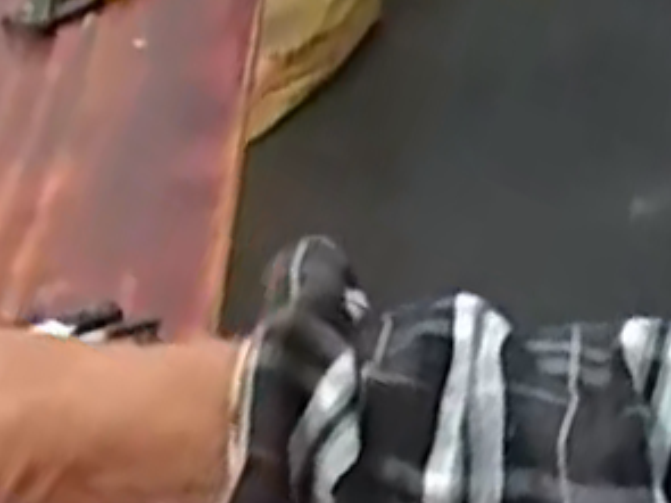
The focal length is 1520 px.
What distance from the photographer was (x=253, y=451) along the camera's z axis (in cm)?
36.0

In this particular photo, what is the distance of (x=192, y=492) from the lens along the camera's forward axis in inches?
15.66

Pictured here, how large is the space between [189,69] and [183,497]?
0.499 m

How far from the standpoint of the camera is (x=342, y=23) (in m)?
2.472

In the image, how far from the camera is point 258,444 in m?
0.360

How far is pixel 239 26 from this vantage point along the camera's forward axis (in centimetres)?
91.4

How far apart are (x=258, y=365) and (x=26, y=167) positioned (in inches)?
17.12

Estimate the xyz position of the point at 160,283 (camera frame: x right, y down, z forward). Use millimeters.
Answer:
(-79, 15, 694)

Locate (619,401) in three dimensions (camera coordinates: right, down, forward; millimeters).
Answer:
(68, 36, 357)

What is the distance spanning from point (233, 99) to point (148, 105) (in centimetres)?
4.5

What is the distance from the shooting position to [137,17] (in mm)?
932

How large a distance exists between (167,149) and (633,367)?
45.4 centimetres

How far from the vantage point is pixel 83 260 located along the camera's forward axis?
27.87 inches

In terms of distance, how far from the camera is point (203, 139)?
0.792 meters

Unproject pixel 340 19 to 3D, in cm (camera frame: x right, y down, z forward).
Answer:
(0.9, -36.8, 246.1)

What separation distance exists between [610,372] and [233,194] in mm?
400

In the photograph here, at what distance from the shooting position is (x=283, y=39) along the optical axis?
243.5cm
